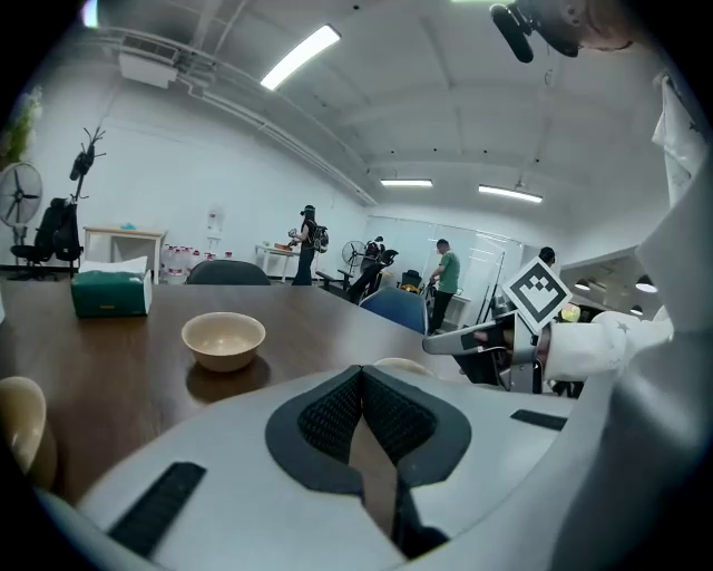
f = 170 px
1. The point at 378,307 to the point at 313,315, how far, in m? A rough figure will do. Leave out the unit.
0.62
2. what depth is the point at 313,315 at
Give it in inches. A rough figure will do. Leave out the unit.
18
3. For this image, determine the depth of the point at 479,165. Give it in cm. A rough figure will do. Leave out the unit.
254
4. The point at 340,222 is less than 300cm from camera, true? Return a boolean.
False
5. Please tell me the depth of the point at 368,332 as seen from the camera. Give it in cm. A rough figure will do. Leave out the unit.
44
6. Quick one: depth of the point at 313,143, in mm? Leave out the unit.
2937
